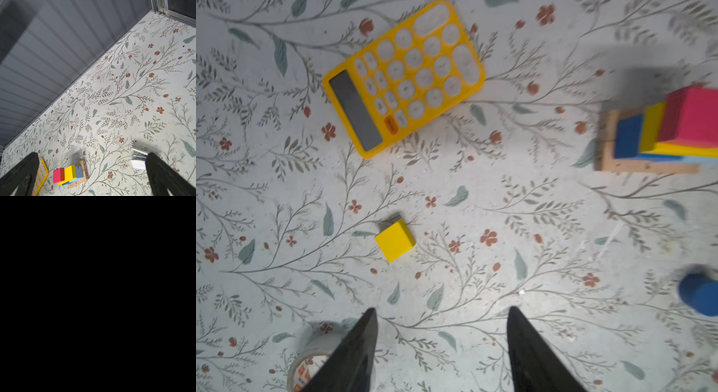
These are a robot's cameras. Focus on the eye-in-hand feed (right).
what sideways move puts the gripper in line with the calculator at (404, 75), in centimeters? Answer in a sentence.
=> For the fingers to line up with the calculator at (404, 75), the hand should shift 3.3 centimeters left.
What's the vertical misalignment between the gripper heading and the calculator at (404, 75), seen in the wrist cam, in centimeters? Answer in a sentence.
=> Aligning the fingers with the calculator at (404, 75), as seen in the wrist camera, takes a vertical move of 8.5 centimeters up.
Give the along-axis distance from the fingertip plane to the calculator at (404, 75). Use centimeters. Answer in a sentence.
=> In the gripper's forward direction, the gap from the tips to the calculator at (404, 75) measures 17.3 centimeters.
